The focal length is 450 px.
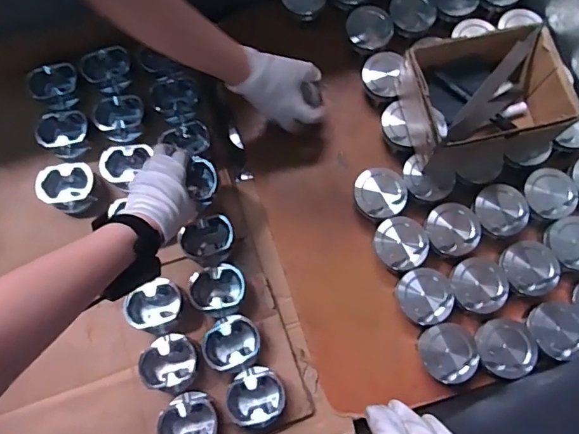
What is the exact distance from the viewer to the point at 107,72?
72.9cm

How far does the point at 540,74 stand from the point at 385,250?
0.322 metres

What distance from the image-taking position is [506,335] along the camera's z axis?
1.953 feet

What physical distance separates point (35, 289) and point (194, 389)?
1.079 ft

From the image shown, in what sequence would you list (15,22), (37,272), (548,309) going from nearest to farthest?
1. (37,272)
2. (548,309)
3. (15,22)

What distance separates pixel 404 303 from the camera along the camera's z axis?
0.615 meters

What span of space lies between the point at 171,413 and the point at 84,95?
1.658 feet

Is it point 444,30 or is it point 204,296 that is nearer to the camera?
point 204,296

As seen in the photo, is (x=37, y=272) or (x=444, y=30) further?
(x=444, y=30)

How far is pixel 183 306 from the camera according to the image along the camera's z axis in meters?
0.646

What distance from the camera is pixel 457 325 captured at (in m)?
0.621

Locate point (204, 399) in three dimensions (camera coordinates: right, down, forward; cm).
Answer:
(-11.2, 24.0, 60.3)

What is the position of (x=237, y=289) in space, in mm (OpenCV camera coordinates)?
(-75, 105, 658)

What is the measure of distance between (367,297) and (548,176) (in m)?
0.312

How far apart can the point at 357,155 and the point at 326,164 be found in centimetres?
5.0

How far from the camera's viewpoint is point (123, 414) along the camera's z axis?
2.094 feet

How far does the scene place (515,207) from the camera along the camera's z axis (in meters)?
0.635

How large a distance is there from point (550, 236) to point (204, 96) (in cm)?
56.5

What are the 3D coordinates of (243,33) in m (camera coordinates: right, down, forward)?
(-0.078, -0.312, 0.771)

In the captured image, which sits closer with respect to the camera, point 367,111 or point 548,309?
point 548,309

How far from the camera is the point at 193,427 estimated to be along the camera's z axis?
0.612 metres

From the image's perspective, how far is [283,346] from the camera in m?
0.644

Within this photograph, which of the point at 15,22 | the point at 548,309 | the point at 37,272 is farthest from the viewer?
the point at 15,22
